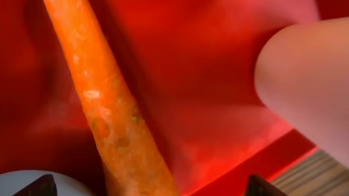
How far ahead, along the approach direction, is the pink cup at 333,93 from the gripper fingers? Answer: 1.8 centimetres
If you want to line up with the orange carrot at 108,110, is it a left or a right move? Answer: left
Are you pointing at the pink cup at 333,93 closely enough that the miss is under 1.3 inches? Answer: nope
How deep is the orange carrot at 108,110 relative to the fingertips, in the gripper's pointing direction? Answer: 3.6 centimetres
